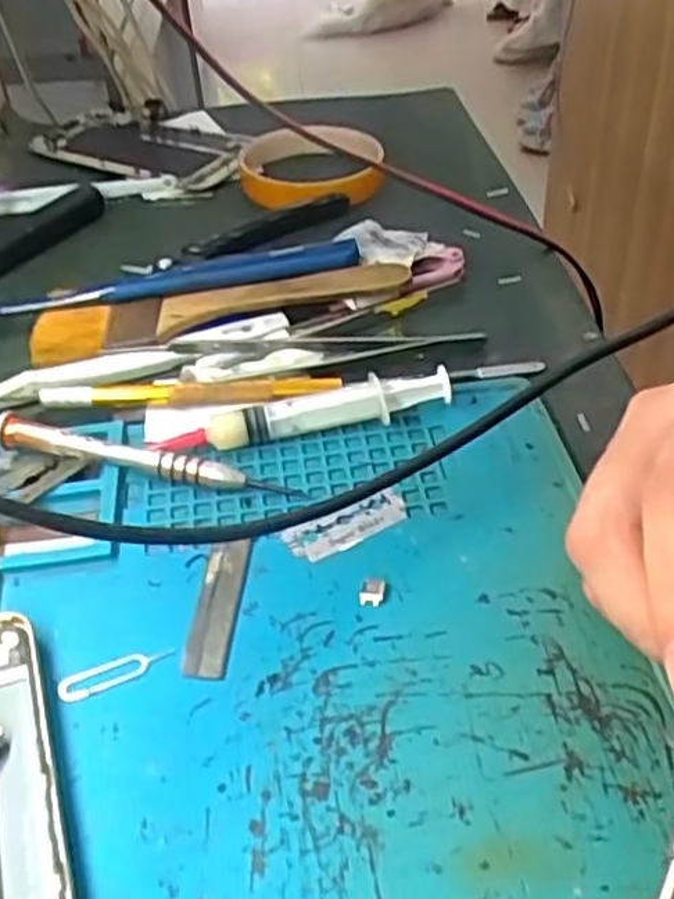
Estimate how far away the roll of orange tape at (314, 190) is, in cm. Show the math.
Edges: (238, 165), (384, 157)
Real size: about 8.3 cm
Size in pixels = sqrt((384 - 238)^2 + (165 - 157)^2) = 146 px
Focal length: about 880 px
Distance from the camera = focal length * real size / size in pixels = 880 * 8.3 / 146 = 50.0 cm
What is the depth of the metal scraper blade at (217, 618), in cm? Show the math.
Edges: (231, 543), (201, 679)
Real size: about 4.3 cm
Size in pixels = sqrt((231 - 201)^2 + (679 - 543)^2) = 139 px
Distance from the camera = focal length * real size / size in pixels = 880 * 4.3 / 139 = 27.2 cm
